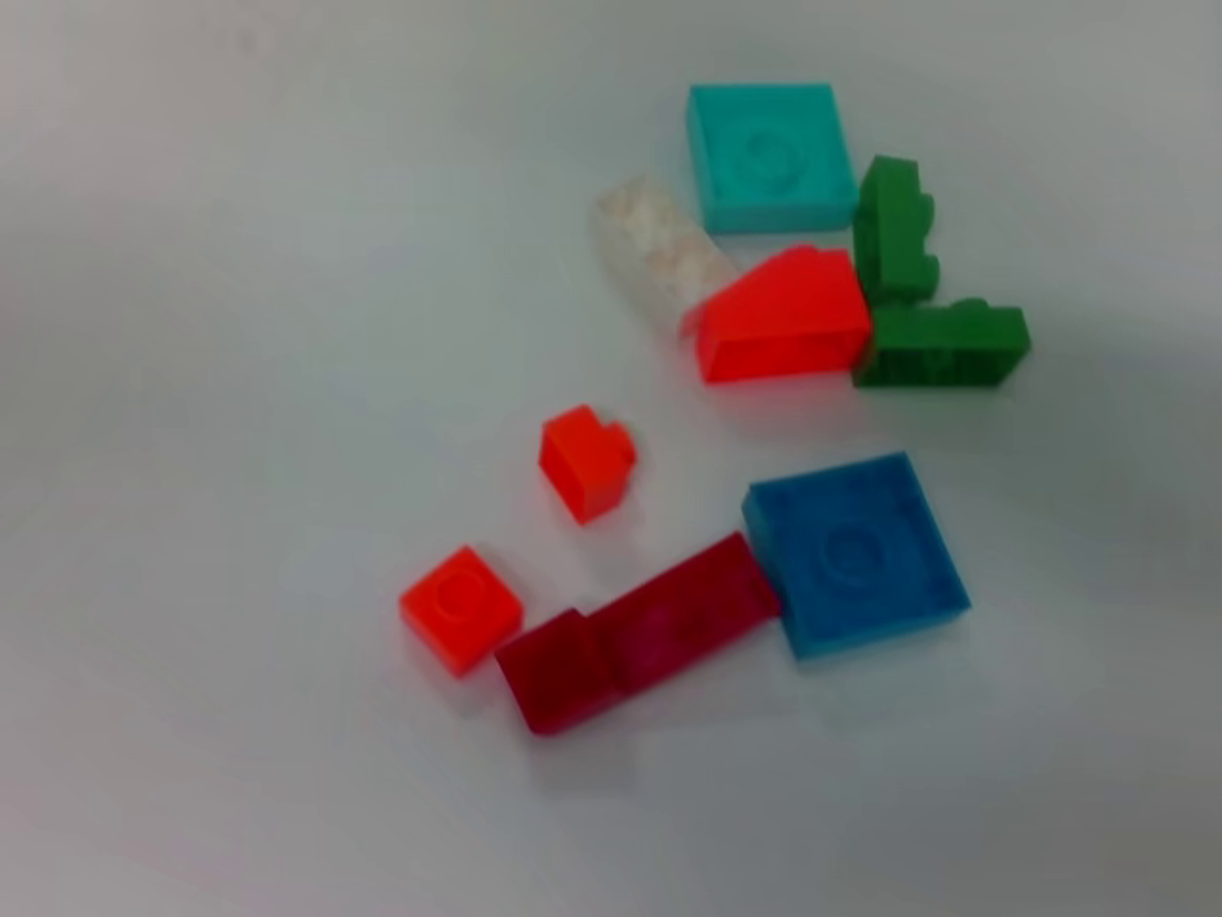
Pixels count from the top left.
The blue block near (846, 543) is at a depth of 209 mm.
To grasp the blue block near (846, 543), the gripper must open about 32 mm.
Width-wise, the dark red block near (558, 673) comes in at 15 mm.
